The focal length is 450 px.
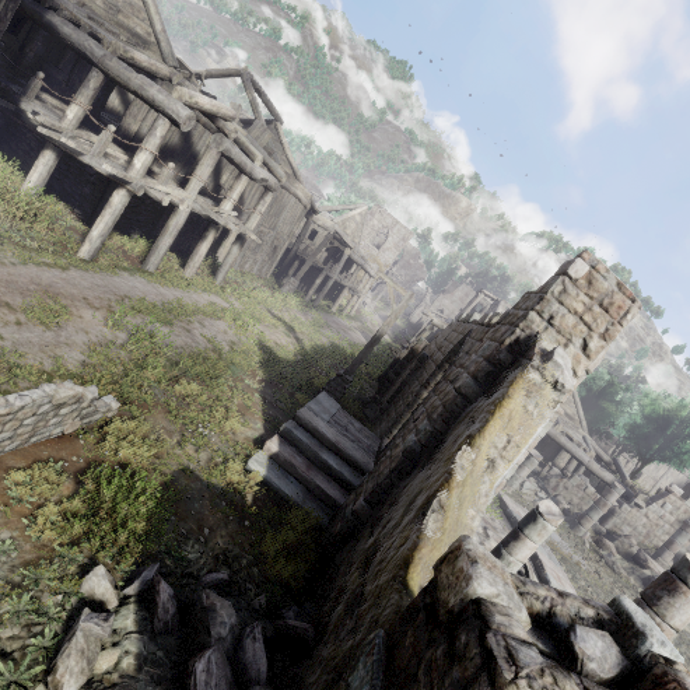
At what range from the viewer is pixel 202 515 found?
24.1 ft

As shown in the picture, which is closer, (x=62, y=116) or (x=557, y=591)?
(x=557, y=591)

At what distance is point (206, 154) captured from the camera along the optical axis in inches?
565

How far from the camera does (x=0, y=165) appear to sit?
13.2 meters

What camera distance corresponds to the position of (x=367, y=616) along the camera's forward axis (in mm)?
4958

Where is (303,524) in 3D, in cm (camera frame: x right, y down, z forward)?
(-77, 335, 839)

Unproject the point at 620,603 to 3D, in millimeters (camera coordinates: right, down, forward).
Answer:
(1973, 1848, 3104)

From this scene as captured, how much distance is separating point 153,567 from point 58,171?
14530mm

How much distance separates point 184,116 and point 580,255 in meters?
10.5

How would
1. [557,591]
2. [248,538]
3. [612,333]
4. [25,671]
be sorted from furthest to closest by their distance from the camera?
[248,538] → [612,333] → [25,671] → [557,591]

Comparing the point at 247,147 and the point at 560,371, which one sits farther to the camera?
the point at 247,147

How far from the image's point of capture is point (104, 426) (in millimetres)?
7634

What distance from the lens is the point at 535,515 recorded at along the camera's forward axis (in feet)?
29.2

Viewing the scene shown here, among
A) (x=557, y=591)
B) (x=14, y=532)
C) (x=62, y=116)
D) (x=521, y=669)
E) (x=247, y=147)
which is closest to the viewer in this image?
(x=521, y=669)

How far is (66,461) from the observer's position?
6575 mm

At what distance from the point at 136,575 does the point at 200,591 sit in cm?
83

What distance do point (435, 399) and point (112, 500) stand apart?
5.53 m

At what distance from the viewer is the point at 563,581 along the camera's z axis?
11902 millimetres

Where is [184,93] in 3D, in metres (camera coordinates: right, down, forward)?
(-4.27, -6.73, 12.21)

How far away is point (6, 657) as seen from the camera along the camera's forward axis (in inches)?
171

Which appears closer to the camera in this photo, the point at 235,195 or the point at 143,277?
the point at 143,277

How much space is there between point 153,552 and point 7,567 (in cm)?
167

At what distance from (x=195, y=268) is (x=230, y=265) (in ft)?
7.96
